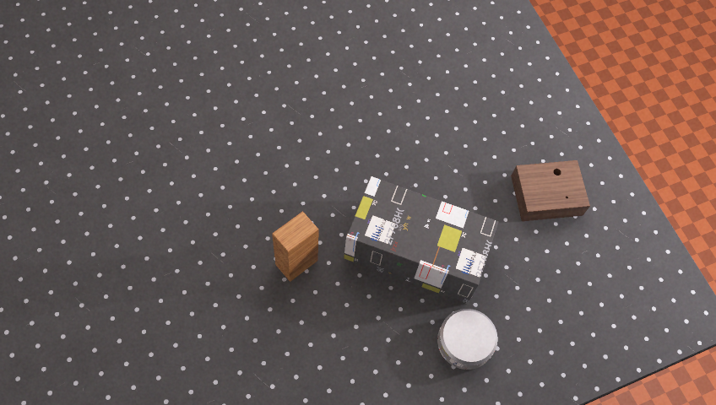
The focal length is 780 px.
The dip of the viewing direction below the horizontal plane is 64°.
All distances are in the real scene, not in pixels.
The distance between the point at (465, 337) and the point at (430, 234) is 15.8 cm.
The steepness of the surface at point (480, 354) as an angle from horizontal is 1°.
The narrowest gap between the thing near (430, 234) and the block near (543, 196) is 7.2 cm.
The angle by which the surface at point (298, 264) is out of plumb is 0°.
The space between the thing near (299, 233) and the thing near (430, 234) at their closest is 4.1 cm.
